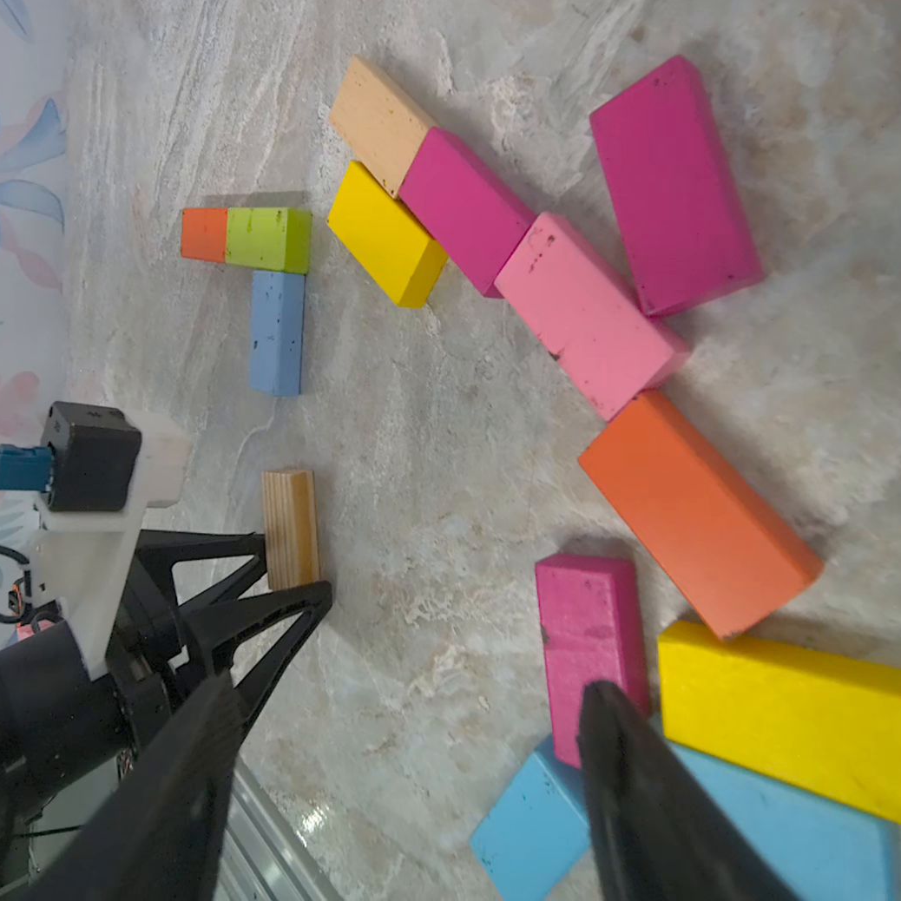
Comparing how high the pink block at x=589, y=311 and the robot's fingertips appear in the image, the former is higher.
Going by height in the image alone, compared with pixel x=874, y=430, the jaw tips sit lower.
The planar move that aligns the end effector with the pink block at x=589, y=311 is 5.2 cm to the right and 2.5 cm up.
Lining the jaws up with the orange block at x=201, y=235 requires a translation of 13.4 cm to the left and 0.3 cm up.
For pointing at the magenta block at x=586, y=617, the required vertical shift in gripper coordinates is down.
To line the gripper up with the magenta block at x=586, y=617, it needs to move 5.2 cm to the right.
